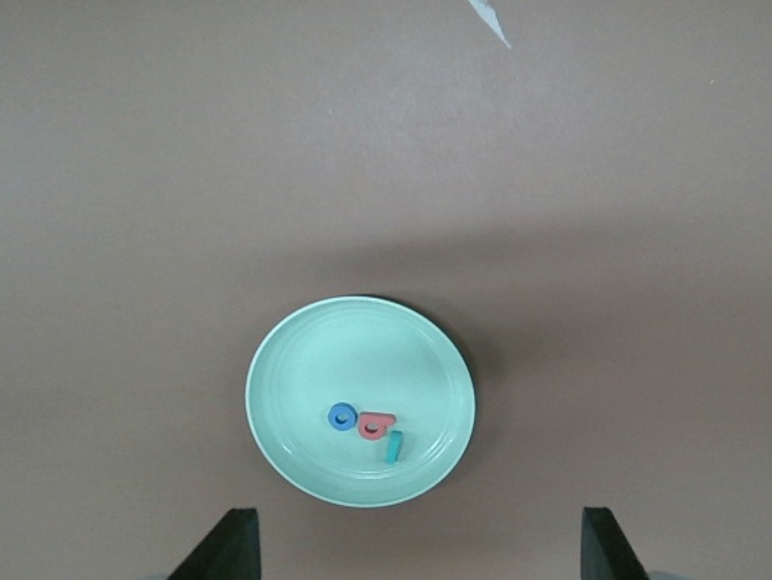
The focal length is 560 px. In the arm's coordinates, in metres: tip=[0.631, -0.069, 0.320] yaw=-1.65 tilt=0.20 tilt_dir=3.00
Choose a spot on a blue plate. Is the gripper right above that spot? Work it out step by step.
Blue plate: at (367, 353)
Spot straight below the gripper: (449, 273)
Gap right in the image ≈ -0.074 m
Gap up in the image ≈ -0.069 m
Image right, in the arm's axes = (cos(yaw), sin(yaw)) = (cos(-1.65), sin(-1.65)) = (-0.079, -0.997)
Image up, in the arm's axes = (-sin(yaw), cos(yaw)) = (0.997, -0.079)
Move = gap right × image right + gap up × image up = -0.074 × (-0.079, -0.997) + (-0.069) × (0.997, -0.079) = (-0.063, 0.079) m
New position = tip + move = (0.631, -0.069) + (-0.063, 0.079) = (0.568, 0.010) m
Length of the move = √((-0.063)² + 0.079²) = 0.101 m
Lined up (within 0.02 m)? 0.101 ≥ 0.02, so no
